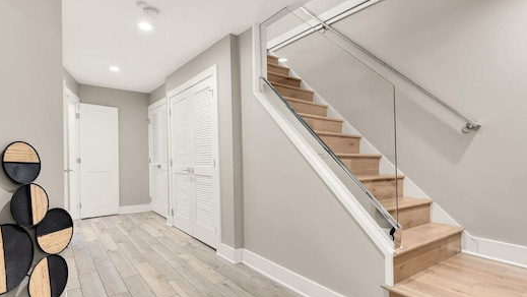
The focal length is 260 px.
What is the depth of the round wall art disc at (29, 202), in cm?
135.7
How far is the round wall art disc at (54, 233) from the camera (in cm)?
151.7
